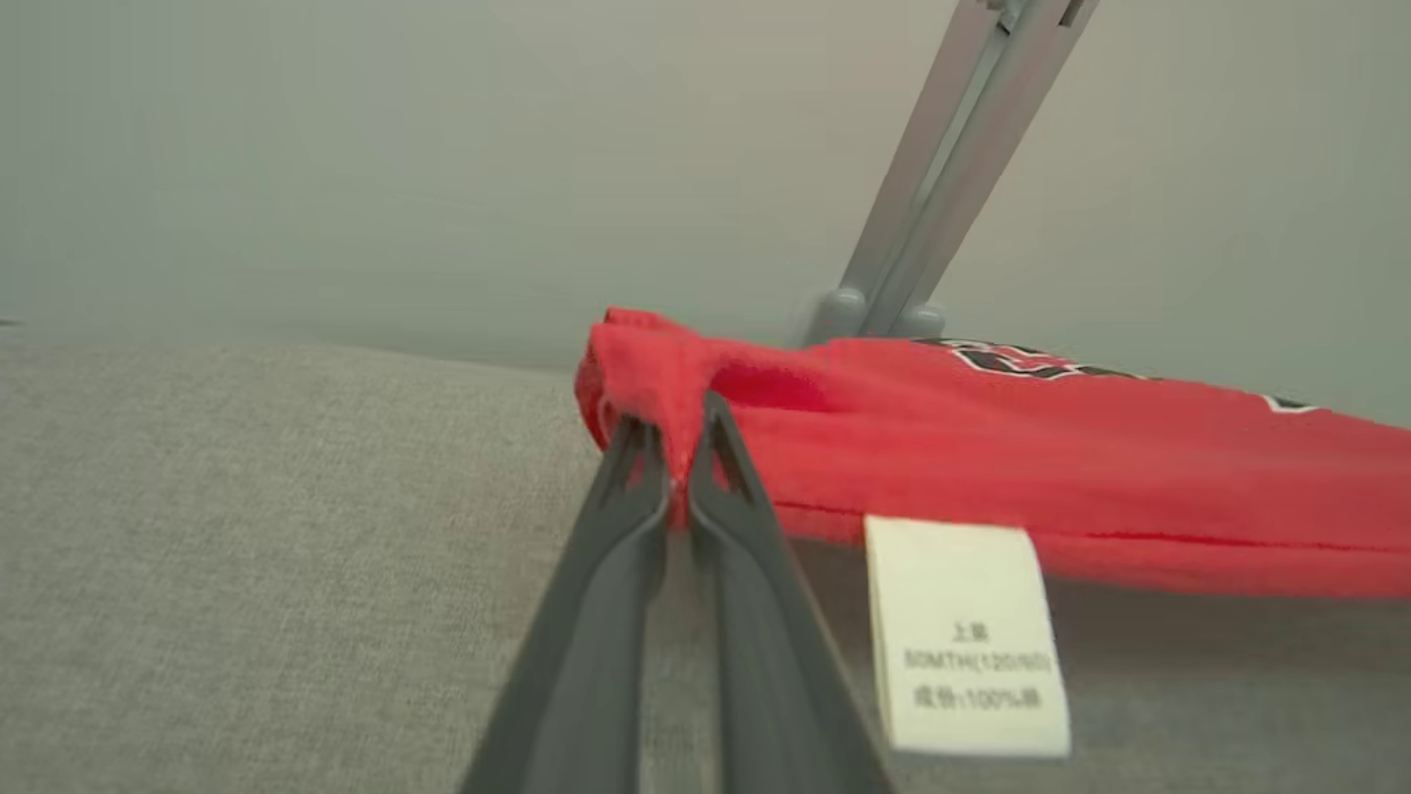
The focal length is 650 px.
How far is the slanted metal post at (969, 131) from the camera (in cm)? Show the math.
Physical span ≈ 7.9 cm
Edge pixels: (915, 105), (1013, 153)
Span in pixels = √((1013 − 915)² + (153 − 105)²) = 109 px
Depth = focal length × physical span / span in pixels = 650 × 7.9 / 109 = 47.1 cm
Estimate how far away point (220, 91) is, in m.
0.452
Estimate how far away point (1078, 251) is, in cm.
49.8
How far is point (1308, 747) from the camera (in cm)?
19.4
